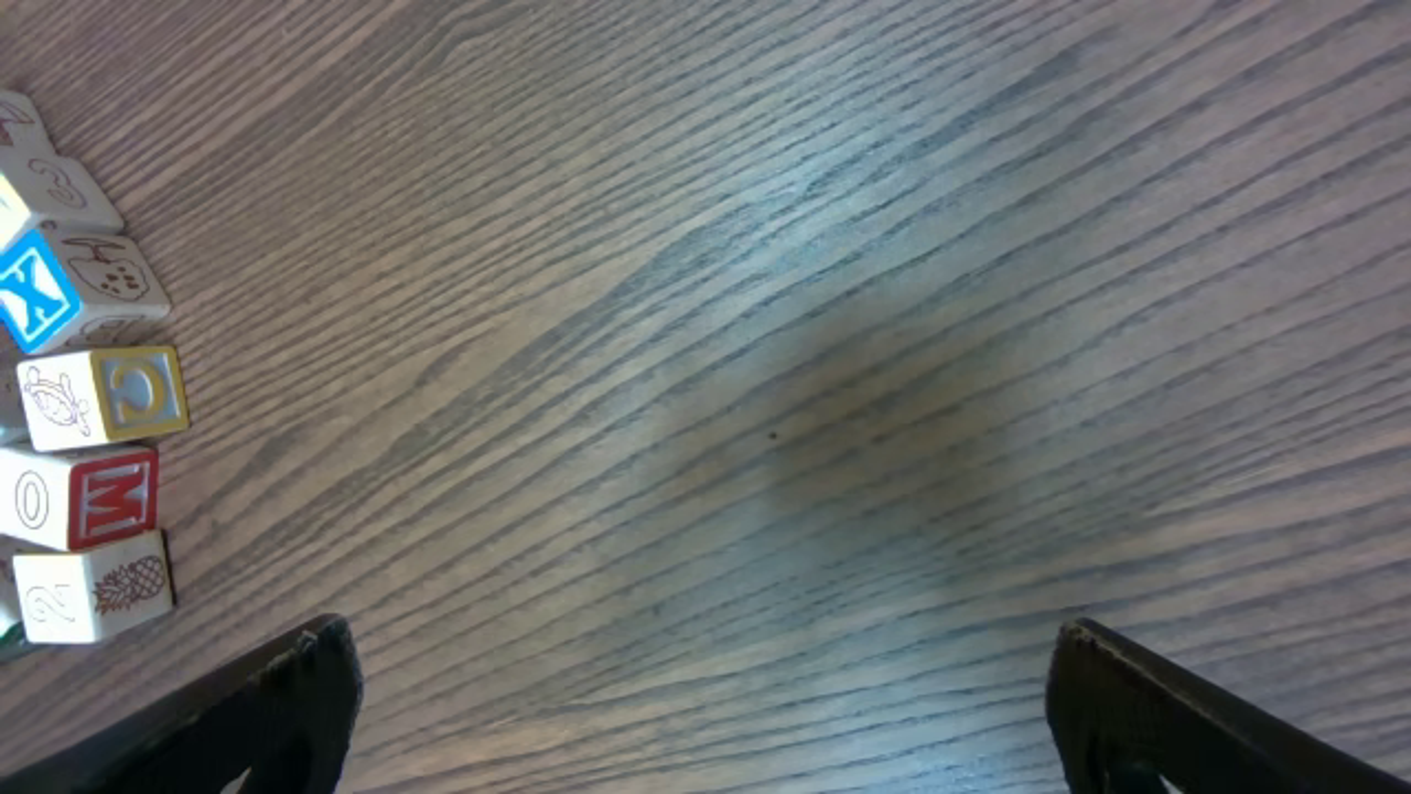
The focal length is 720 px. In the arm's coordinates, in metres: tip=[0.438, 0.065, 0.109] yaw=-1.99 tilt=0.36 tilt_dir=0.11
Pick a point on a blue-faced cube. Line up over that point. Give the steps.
Blue-faced cube: pixel (80, 290)
Going straight down, the gripper lands at: (776, 469)
Offset right in the image: about -0.214 m
Offset up in the image: about 0.051 m
Image right, in the arm's axes = (cos(yaw), sin(yaw)) = (cos(-1.99), sin(-1.99)) = (-0.407, -0.913)
Image up, in the arm's axes = (-sin(yaw), cos(yaw)) = (0.913, -0.407)
Move = offset right * image right + offset up * image up = -0.214 * (-0.407, -0.913) + 0.051 * (0.913, -0.407) = (0.134, 0.175) m
New position = tip + move = (0.438, 0.065) + (0.134, 0.175) = (0.572, 0.240) m
Length of the move = sqrt(0.134^2 + 0.175^2) = 0.220 m
Lined up before moving (within 0.02 m)? 0.220 >= 0.02, so no
